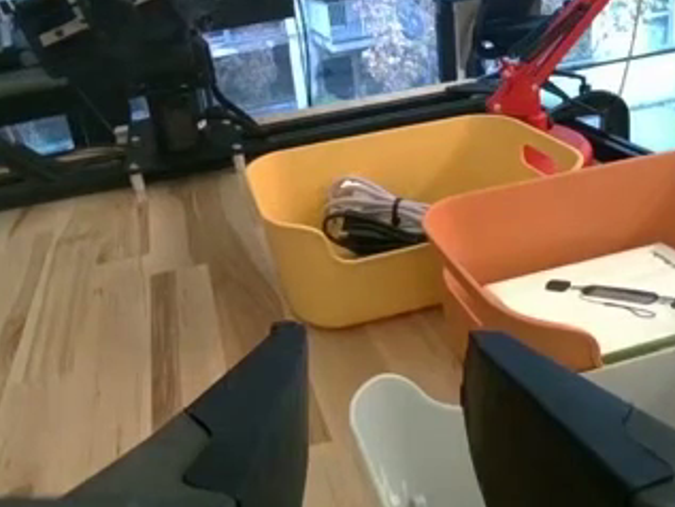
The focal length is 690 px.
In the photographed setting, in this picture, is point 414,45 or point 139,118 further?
point 414,45

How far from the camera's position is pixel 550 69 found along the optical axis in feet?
2.00

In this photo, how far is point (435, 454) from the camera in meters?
0.27

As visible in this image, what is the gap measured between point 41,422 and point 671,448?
381mm

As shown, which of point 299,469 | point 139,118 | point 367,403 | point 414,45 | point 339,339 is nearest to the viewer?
point 299,469

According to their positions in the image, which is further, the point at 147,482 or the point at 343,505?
the point at 343,505

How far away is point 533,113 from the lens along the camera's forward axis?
0.61 meters

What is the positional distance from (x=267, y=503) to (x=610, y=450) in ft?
0.11

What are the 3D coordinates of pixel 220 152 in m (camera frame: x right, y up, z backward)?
(-0.124, 0.108, -0.730)

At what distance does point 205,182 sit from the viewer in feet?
2.38

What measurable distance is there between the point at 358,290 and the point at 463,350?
0.07 meters

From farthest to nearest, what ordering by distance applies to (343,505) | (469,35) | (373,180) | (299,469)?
(469,35)
(373,180)
(343,505)
(299,469)

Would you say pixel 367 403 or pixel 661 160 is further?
pixel 661 160

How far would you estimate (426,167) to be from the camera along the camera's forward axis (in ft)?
1.76

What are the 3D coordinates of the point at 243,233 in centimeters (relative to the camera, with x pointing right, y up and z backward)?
(-8.1, 1.8, -59.6)

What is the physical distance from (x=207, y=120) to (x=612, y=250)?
1.487 feet

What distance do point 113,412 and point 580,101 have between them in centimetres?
53.2

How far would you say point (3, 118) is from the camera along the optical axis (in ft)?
3.33

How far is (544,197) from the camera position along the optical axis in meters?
0.40

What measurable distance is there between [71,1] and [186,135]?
0.687ft

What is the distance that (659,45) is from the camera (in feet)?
12.57

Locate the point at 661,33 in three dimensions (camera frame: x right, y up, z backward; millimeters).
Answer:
(1800, 1227, -3812)

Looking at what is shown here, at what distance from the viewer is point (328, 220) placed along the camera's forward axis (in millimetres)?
508
